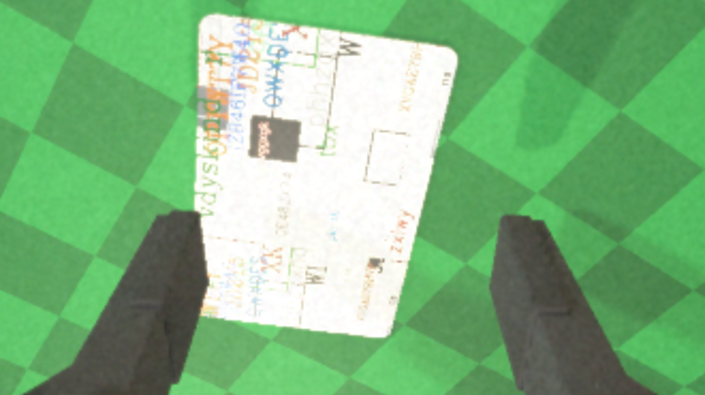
What move in the plane normal to the approach direction makes the tool tip face point (x=342, y=135) head-on (cm)? Round it. Don't use digits. -> zero centimetres left; two centimetres up
tcp to the card along the approach axis, how far
In cm, please. Round it. Don't use digits. -> two centimetres
How far must you still advance to be level with point (x=342, y=135) (cm)? Round it. Don't use digits. -> two centimetres
